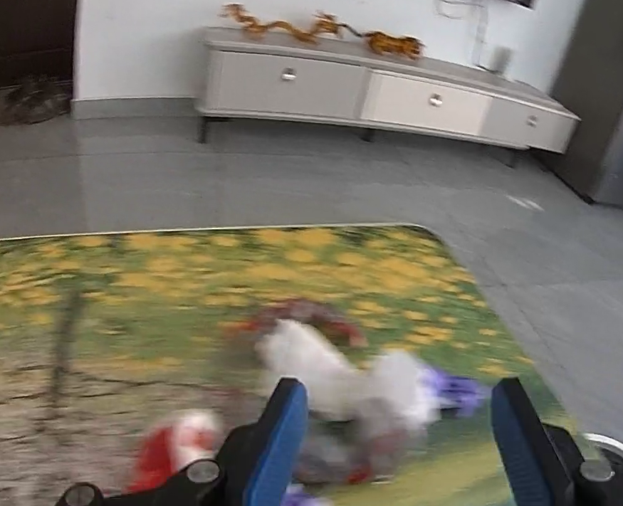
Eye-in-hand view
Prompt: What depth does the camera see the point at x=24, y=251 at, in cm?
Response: Roughly 36.6 centimetres.

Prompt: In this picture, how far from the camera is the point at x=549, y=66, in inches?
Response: Roughly 78.9 inches.

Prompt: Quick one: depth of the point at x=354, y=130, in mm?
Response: Roughly 1988 millimetres.

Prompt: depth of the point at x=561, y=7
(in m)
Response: Roughly 1.770 metres.

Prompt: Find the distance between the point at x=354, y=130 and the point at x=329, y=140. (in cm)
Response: Roughly 21.0 centimetres.

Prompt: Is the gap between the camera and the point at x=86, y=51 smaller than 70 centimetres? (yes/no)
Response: No.

